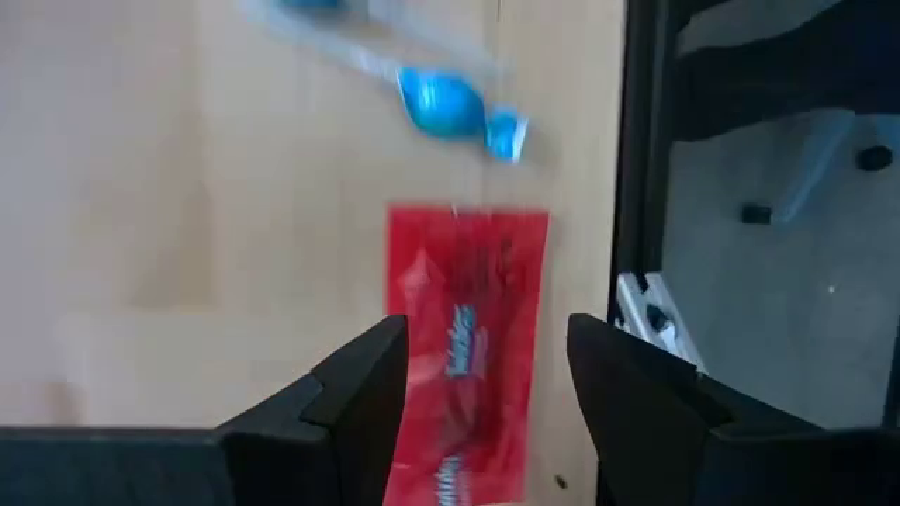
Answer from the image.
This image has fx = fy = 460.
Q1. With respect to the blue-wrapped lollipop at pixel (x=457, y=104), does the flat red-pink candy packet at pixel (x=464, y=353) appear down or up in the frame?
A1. Down.

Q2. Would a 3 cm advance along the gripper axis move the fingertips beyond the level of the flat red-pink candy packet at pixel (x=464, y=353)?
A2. No.

